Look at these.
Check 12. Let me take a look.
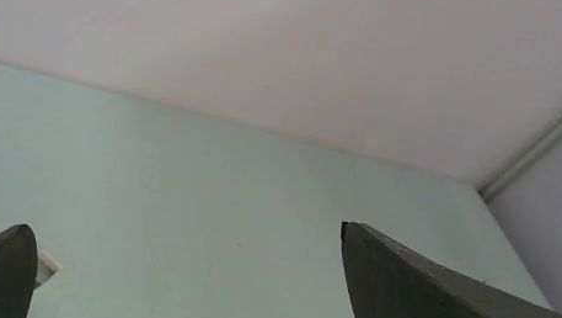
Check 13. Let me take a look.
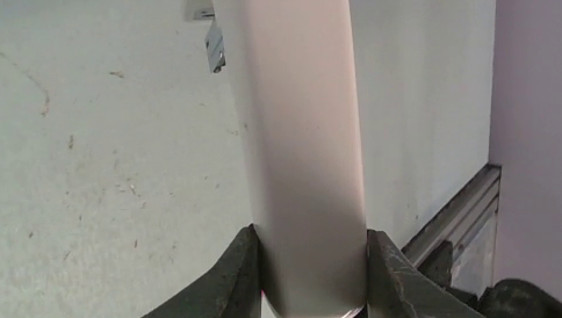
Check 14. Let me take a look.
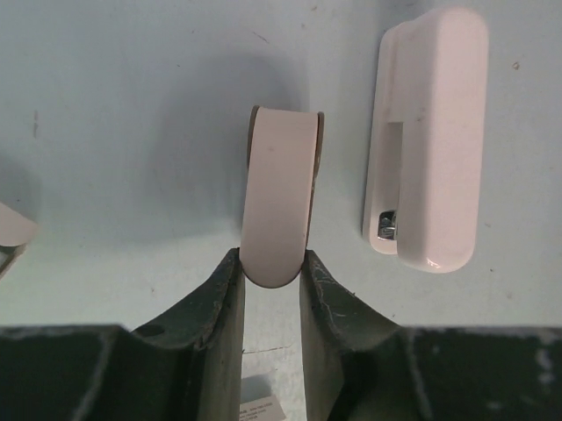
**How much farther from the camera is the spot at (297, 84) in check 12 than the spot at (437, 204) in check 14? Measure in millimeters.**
680

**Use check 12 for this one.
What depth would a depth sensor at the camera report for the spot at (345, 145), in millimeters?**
946

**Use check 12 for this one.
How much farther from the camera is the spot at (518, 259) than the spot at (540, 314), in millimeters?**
907

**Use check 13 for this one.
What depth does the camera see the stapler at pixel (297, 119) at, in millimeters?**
120

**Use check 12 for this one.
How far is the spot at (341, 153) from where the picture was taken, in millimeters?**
948

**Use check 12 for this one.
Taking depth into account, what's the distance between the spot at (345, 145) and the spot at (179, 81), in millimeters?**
329

